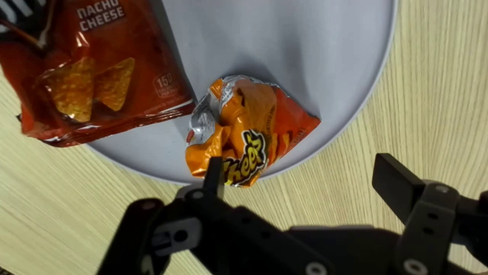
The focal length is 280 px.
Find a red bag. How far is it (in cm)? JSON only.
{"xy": [102, 80], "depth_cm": 17.4}
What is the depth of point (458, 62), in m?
0.22
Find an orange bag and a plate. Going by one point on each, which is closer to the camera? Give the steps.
Orange bag: pixel (249, 125), depth ≈ 17.1 cm
Plate: pixel (336, 49), depth ≈ 20.8 cm
Comparison: 17.1 < 20.8
Closer to the camera: orange bag
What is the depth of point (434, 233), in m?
0.08
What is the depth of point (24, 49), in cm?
13.7
